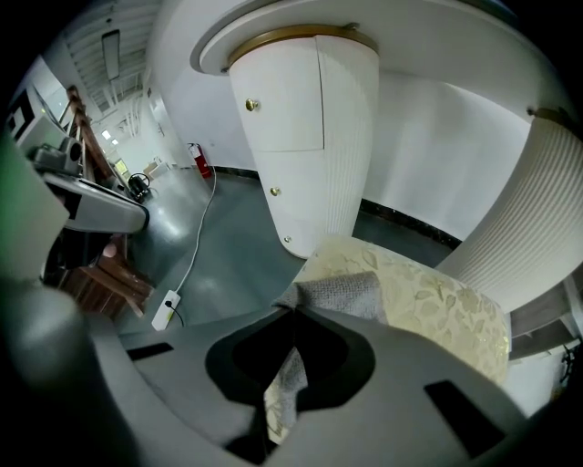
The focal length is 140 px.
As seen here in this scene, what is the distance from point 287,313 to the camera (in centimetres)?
9.3

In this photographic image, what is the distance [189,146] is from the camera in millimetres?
1248

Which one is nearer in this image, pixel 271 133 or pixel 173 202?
pixel 271 133

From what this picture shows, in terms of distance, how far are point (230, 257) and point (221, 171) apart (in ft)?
4.392

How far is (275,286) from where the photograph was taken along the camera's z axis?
23.02 inches

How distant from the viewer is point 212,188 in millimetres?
1304

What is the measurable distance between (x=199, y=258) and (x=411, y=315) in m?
0.938

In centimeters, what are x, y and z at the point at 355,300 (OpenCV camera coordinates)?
(5.5, 5.6, 10.8)

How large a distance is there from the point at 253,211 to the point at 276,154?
0.685 meters

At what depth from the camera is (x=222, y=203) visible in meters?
1.071

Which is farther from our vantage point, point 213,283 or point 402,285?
point 213,283

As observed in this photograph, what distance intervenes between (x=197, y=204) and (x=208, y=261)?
764 millimetres

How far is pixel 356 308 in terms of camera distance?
10.7 centimetres

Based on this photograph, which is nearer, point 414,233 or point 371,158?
point 371,158

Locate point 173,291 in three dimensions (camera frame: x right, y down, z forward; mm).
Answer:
(-665, 301, 590)

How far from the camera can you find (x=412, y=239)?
62.4 centimetres

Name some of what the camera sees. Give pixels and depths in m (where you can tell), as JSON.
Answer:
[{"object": "white pedestal", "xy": [306, 129], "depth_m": 0.234}, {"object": "seat", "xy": [436, 306]}, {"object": "ribbed column", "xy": [536, 220]}, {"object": "cloth", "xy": [342, 295], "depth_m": 0.110}]

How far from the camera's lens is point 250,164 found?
1158 mm
